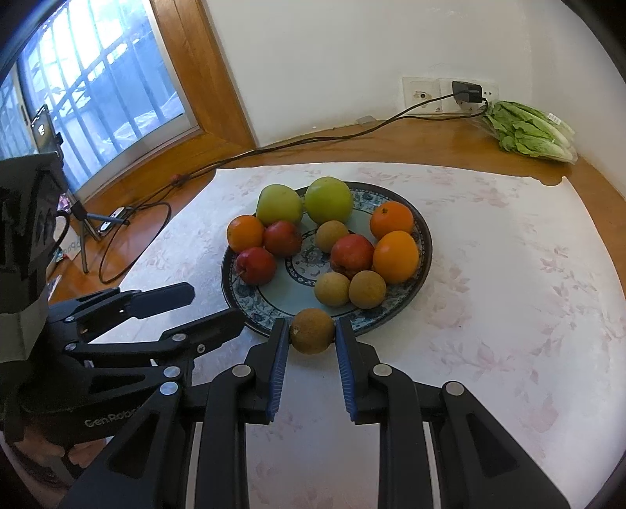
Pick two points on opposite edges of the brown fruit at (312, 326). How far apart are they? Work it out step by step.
True size ≈ 2.4 cm
Edge pixels: (312, 308), (312, 354)
Size in the image = 354 - 308 = 46 px
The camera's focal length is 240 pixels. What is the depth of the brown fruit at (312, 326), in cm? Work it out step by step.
Depth = focal length · true size / size in the image = 240 · 2.4 / 46 = 12.5 cm
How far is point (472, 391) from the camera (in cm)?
10.8
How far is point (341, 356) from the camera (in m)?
0.099
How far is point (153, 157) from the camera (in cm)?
43.4
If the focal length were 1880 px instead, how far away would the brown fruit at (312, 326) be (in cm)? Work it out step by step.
Depth = focal length · true size / size in the image = 1880 · 2.4 / 46 = 98.1 cm
